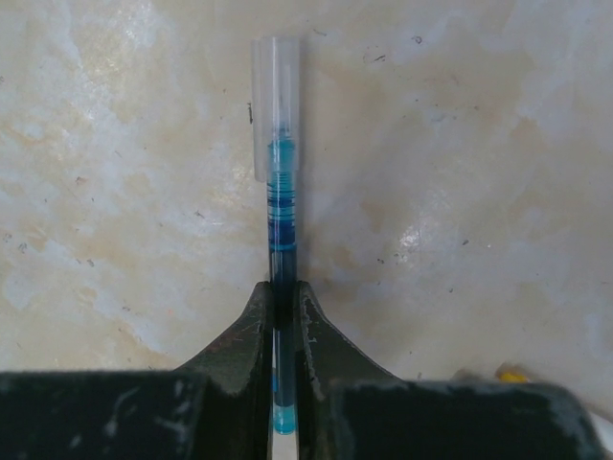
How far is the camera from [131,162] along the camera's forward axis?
5.68 inches

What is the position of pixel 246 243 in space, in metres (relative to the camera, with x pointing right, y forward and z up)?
(-0.022, 0.149, -0.005)

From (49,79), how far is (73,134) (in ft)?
0.064

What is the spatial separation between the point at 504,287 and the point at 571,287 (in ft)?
0.072

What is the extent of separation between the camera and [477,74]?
0.414 feet

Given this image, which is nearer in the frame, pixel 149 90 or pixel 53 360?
pixel 149 90

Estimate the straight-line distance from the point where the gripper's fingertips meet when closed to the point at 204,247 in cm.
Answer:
3.4

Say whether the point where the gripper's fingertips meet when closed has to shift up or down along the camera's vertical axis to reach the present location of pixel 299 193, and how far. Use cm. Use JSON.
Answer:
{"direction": "up", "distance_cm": 3.4}

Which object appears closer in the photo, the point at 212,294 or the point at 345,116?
the point at 345,116

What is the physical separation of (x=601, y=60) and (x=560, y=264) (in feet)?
0.208

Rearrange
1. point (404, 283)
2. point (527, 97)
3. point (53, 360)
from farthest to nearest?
point (53, 360), point (404, 283), point (527, 97)

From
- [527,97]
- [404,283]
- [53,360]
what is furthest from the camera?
[53,360]

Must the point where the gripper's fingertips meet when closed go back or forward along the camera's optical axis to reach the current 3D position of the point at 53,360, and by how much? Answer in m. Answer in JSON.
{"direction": "forward", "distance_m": 0.023}

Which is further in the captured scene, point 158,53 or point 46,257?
point 46,257

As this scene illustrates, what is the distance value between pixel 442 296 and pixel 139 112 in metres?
0.123

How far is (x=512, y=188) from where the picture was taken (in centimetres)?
13.4

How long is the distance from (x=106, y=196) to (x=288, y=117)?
73mm

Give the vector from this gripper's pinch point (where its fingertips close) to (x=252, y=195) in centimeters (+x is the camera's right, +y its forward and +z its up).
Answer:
(-1.2, -0.5, 3.4)

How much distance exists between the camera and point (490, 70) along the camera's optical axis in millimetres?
126

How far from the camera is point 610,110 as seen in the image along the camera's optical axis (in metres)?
0.125

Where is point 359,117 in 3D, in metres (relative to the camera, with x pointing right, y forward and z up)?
(0.017, 0.133, 0.036)

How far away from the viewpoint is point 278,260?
14.0 centimetres

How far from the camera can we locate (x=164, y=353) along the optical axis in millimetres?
165

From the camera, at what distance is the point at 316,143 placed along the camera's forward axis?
13.7 cm

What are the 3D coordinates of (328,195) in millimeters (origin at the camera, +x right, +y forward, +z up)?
(7, 141, 12)

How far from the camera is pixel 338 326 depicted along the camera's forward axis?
0.505 feet

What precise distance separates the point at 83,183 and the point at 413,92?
119mm
